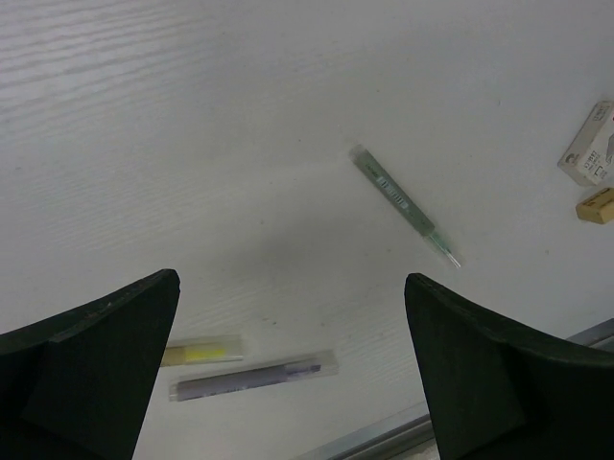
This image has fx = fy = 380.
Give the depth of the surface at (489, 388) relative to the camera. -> 8.2 centimetres
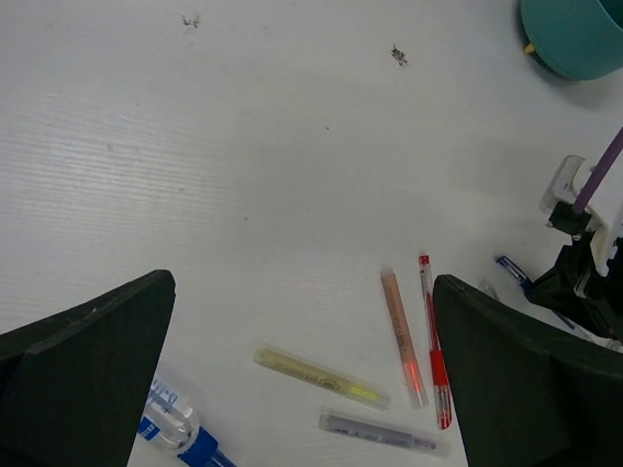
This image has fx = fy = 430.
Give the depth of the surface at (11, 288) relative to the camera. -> 27.9 centimetres
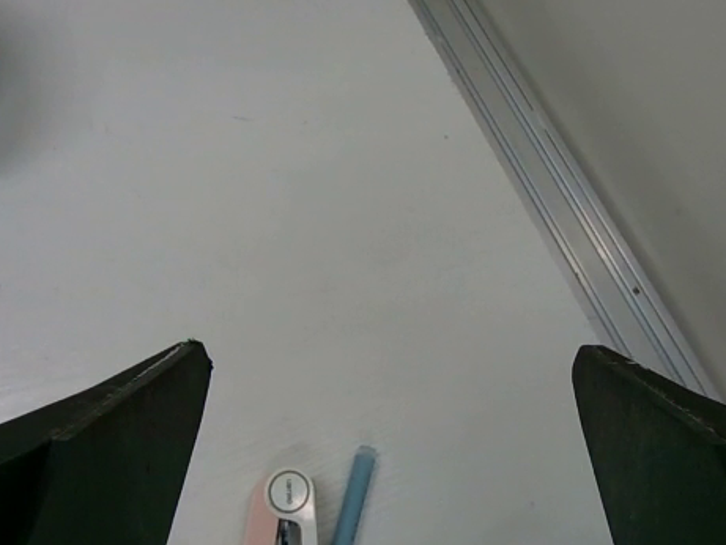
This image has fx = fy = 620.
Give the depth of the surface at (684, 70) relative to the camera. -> 44.2 centimetres
